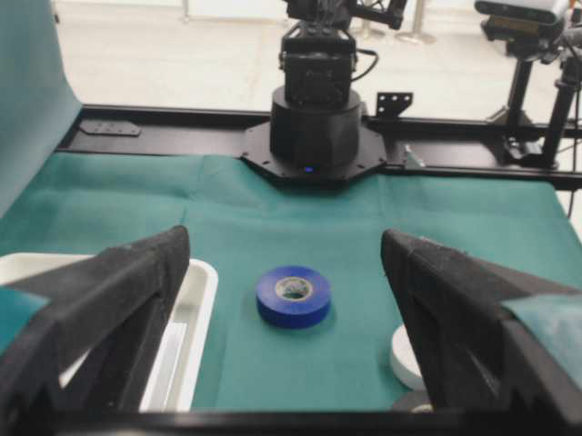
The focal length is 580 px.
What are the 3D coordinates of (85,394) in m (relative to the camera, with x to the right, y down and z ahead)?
(-0.042, 0.039, 0.125)

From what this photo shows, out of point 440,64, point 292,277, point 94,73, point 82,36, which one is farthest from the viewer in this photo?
point 82,36

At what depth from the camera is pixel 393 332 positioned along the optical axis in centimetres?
55.0

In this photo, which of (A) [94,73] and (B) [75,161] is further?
(A) [94,73]

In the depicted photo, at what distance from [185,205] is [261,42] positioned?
321.6cm

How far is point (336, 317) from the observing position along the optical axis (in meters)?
0.567

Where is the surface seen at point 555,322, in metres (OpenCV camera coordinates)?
(0.044, 0.018, 0.092)

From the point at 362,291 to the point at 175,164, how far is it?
0.343 meters

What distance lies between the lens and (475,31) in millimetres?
4127

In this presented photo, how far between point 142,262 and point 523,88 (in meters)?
0.916

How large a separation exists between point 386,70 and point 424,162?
265.1 cm

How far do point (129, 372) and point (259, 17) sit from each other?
4.151 metres

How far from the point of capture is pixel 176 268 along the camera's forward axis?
15.2 cm

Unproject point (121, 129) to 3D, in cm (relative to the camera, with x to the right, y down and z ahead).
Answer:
(-26.1, -13.7, 94.1)

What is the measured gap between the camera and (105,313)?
0.349ft

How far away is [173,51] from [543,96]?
7.111ft

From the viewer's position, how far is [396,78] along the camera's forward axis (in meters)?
3.260

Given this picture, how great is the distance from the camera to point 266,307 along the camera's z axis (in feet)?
1.817

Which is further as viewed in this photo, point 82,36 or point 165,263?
point 82,36

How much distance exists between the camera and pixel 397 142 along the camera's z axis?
913 millimetres

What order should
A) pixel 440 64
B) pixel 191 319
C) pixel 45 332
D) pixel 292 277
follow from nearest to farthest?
pixel 45 332, pixel 191 319, pixel 292 277, pixel 440 64

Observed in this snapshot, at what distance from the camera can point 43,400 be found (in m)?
0.089

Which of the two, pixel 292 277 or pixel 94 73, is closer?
pixel 292 277
